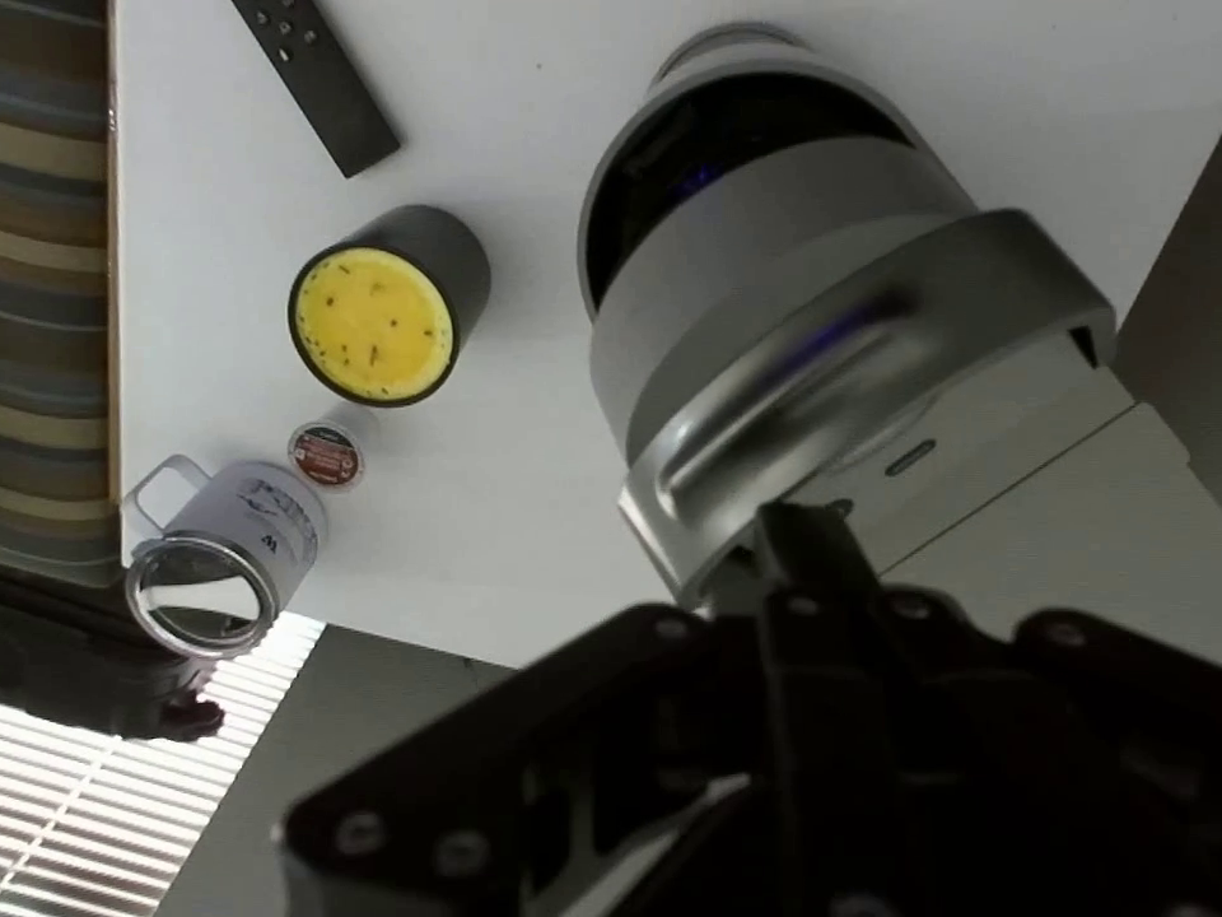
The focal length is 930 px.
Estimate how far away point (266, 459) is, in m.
0.64
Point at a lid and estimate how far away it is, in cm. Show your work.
Position in the image: (201, 603)
Endpoints: (129, 570), (272, 624)
Apparent size = √((272 - 129)² + (624 - 570)²) = 153 px
Real size ≈ 8.8 cm
Distance = focal length × real size / apparent size = 930 × 8.8 / 153 = 53.5 cm
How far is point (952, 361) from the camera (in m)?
0.21
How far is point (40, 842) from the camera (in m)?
0.97
